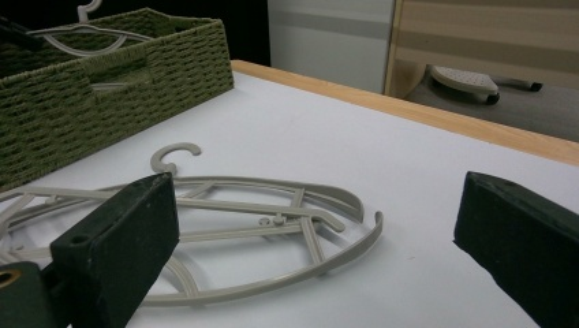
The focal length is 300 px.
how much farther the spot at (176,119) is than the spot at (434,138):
8.6 centimeters
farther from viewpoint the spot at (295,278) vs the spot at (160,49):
the spot at (160,49)
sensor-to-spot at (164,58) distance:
44.4 centimeters
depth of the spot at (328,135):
41.4 centimeters
